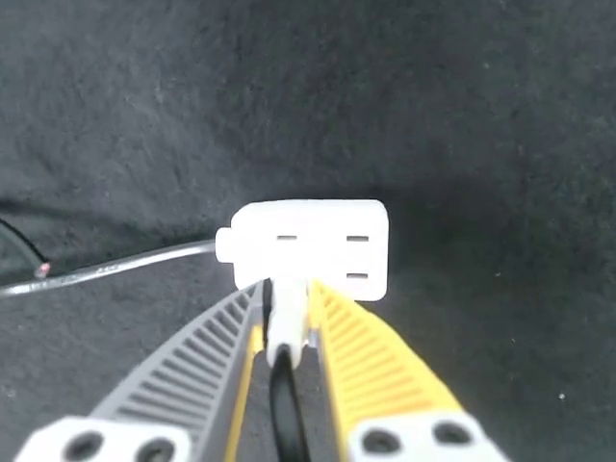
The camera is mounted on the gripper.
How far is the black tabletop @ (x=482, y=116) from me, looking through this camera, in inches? 6 in
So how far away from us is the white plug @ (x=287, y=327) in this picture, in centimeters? 11 cm
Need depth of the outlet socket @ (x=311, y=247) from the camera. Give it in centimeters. 14 cm
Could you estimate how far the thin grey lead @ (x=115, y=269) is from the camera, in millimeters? 166 mm
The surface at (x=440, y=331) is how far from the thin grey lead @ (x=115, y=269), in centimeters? 12 cm
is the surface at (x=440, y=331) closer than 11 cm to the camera No
